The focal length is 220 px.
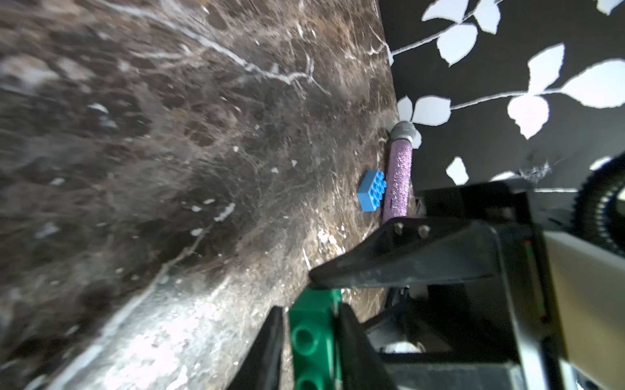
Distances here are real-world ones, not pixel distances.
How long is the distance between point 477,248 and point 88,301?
16.6cm

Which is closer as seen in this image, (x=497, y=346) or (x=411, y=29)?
(x=497, y=346)

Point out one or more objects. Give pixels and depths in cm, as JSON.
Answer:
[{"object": "blue brick", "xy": [371, 189], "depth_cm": 31.9}]

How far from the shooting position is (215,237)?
143 millimetres

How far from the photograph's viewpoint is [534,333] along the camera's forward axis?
0.295 ft

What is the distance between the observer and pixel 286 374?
0.18 m

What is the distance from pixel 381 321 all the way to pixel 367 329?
11mm

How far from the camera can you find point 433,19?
52.4cm

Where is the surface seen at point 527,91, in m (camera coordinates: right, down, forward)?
(0.492, -0.203, 0.486)

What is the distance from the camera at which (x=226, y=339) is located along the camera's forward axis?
0.467 ft

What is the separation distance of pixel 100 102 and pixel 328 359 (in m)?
0.14

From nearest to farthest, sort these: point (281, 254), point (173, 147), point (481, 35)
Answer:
point (173, 147) → point (281, 254) → point (481, 35)

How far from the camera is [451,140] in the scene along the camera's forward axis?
0.59m

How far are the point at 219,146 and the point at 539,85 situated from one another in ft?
2.22

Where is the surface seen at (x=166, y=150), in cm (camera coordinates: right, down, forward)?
(-8.0, -2.1, 12.5)

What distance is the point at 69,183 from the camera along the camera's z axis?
0.306ft

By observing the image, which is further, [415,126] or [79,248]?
[415,126]

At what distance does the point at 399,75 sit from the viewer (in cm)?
59.7
